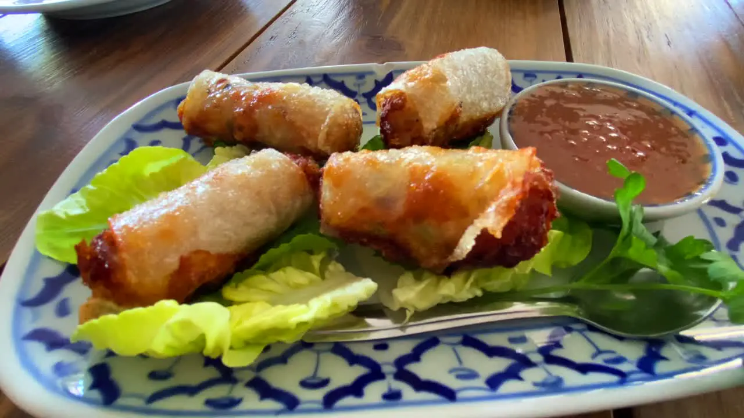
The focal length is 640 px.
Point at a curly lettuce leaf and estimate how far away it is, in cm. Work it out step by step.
Position in the image: (237, 321)
Edge pixels: (72, 339), (376, 288)
Size in the image = √((376 − 72)² + (339 − 288)²) = 308 px
Actual size ≈ 8.9 cm
Depth = focal length × actual size / size in the image = 640 × 8.9 / 308 = 18.5 cm
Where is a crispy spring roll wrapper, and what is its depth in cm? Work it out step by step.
Position in the image: (193, 232)
Edge pixels: (79, 312), (316, 165)
Size in the image = √((316 − 79)² + (312 − 165)²) = 279 px
Actual size ≈ 8.8 cm
Depth = focal length × actual size / size in the image = 640 × 8.8 / 279 = 20.2 cm
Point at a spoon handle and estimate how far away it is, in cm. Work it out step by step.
Position in the image: (432, 320)
Edge pixels: (303, 338), (575, 306)
Size in the image = √((575 − 303)² + (338 − 306)²) = 274 px
Actual size ≈ 8.6 cm
Depth = focal length × actual size / size in the image = 640 × 8.6 / 274 = 20.1 cm
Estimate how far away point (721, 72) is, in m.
0.338
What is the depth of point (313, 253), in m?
0.224
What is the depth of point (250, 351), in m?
0.188
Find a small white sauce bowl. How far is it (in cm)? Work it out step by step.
Position in the image: (606, 205)
Edge pixels: (499, 125), (714, 194)
Size in the image = √((714 − 499)² + (194 − 125)²) = 226 px
Actual size ≈ 7.8 cm
Depth = focal length × actual size / size in the image = 640 × 7.8 / 226 = 22.1 cm
